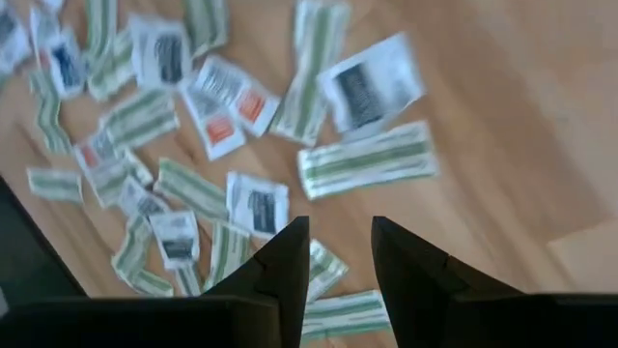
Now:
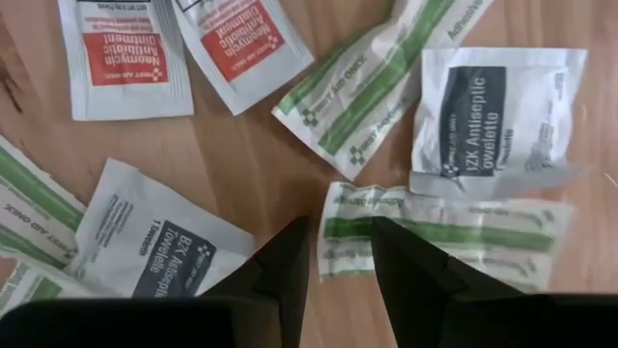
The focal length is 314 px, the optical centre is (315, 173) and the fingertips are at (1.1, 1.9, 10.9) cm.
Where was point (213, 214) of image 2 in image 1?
[269, 181]
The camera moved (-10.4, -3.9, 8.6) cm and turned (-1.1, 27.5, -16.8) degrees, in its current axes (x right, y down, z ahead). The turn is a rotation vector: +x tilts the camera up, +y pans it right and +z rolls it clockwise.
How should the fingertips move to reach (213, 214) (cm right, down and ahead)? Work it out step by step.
Match in image 1: (269, 181)
Lens distortion: small
Corrected for the turn = (269, 181) rotated by (1.1, -27.5, 16.8) degrees = (91, 134)
Parallax in x = 91 - 213 = -122 px
Pixels from centre = 91 - 315 = -224 px
Depth = (focal length * move right - pixels from centre * move ahead) / parallax = (314 * (-10.4) - (-224) * 8.6) / (-122) = (-3265.6 - (-1926.4)) / (-122) = -1339.2 / (-122) = 11.0 cm
Right of the camera = (x - centre x) * depth / focal length = (213 - 315) * 11.0 / 314 = -3.6 cm
Down from the camera = (y - centre y) * depth / focal length = (214 - 173) * 11.0 / 314 = 1.4 cm
From the fingertips = (right, down, depth) - fingertips = (-3.6, 1.4, 11.0) - (1.1, 1.9, 10.9) = (-4.7, -0.5, 0.1) cm
Between the fingers? maybe
